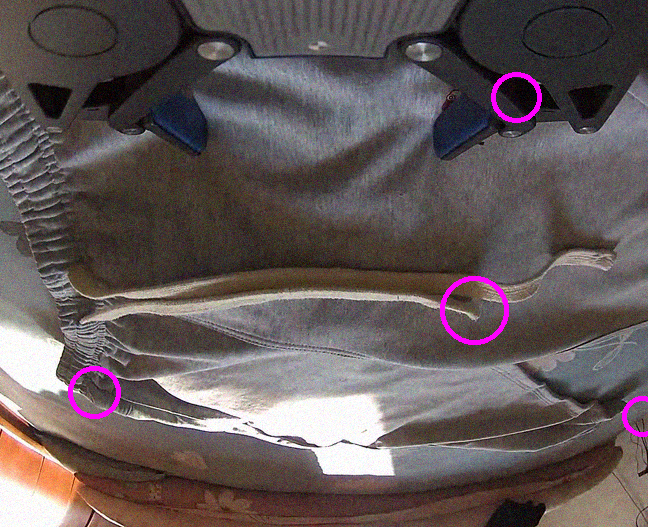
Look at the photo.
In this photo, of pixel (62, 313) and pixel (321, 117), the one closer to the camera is pixel (321, 117).
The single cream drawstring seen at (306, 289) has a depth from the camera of 6.9 inches.
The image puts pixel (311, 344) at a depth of 8.5 inches.
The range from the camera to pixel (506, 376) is 12.3 inches.
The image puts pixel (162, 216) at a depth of 6.4 inches.
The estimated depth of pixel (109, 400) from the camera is 11.0 inches.
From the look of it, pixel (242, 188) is 6.1 inches from the camera.
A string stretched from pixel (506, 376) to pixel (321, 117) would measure 12.4 inches.
